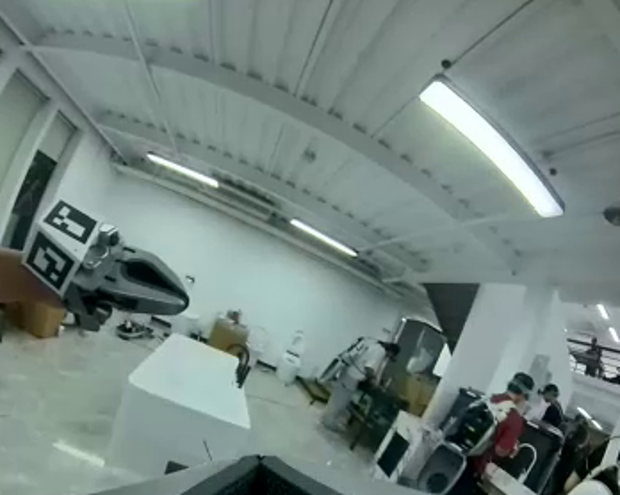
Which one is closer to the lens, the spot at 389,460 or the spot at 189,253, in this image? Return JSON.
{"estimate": "spot at 389,460"}
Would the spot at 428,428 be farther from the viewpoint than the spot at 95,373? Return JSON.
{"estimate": true}
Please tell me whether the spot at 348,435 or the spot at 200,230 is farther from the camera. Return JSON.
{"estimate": "spot at 200,230"}
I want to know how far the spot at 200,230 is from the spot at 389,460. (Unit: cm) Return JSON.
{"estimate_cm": 448}
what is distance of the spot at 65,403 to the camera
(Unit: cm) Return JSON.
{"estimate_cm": 114}
